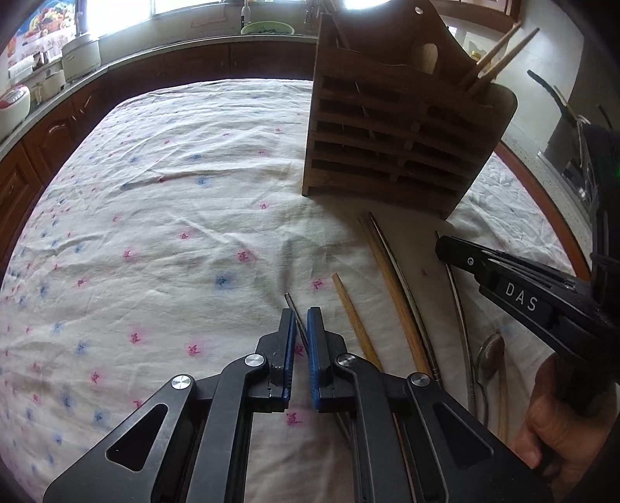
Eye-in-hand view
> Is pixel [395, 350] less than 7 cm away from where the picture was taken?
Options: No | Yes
No
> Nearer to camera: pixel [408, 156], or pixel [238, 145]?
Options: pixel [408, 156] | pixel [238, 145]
pixel [408, 156]
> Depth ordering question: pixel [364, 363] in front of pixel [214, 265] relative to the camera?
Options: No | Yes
Yes
